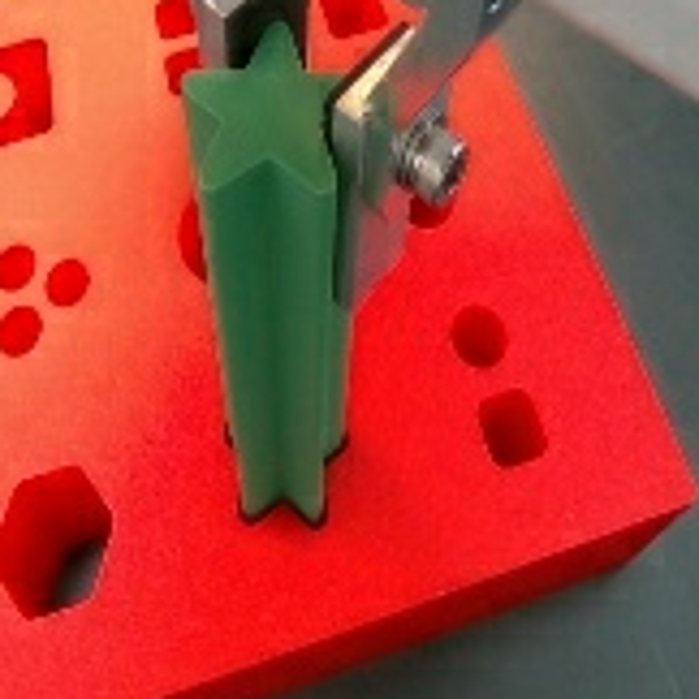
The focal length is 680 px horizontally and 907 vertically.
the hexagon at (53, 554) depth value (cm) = 22.0
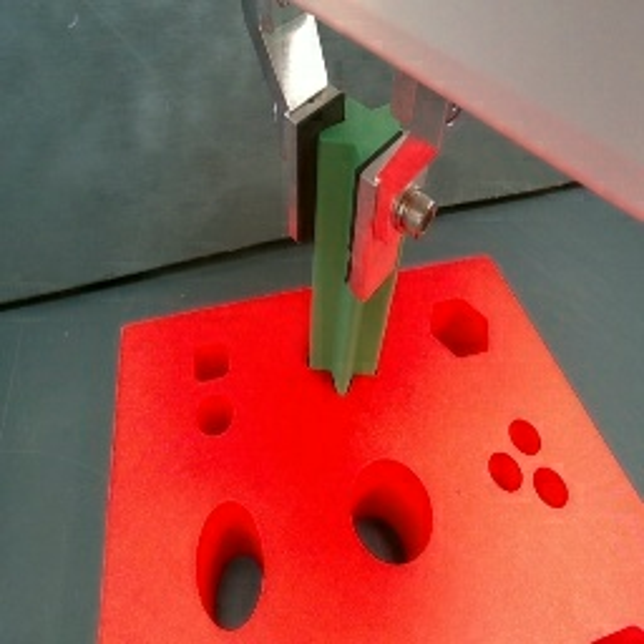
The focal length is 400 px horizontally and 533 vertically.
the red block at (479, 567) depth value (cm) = 15.8
